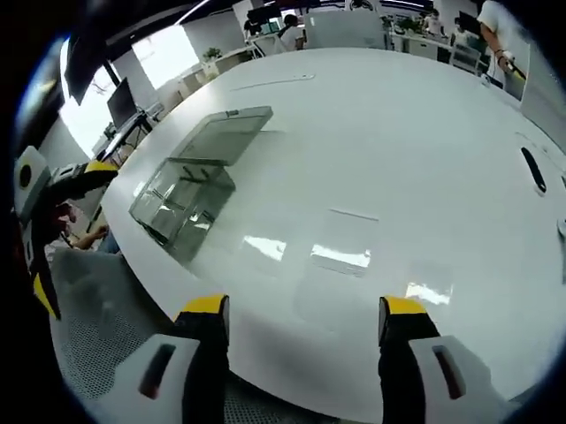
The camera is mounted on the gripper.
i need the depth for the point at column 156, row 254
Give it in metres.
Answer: 0.207 m
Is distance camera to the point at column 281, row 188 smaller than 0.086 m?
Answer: no
